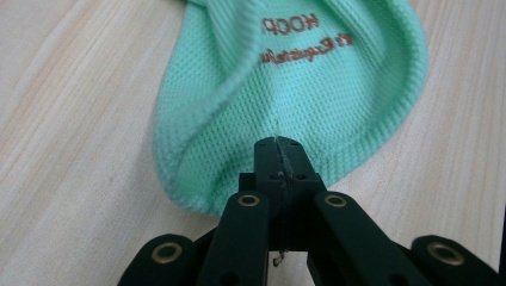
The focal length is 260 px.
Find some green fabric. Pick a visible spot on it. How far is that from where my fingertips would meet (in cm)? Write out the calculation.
Where the fingertips would meet: pixel (275, 160), depth: about 11.4 cm
Green fabric: pixel (301, 69), depth: about 12.8 cm
Forward = object depth - fingertip depth = 12.8 - 11.4 = 1.4 cm
Right of the fingertips: about 1.4 cm
Down from the fingertips: about -4.4 cm
Total distance = sqrt(forward^2 + right^2 + down^2) = sqrt(1.4^2 + 1.4^2 + (-4.4)^2) = 4.8 cm
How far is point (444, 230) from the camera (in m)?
0.118
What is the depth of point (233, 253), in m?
0.053
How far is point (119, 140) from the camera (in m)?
0.112
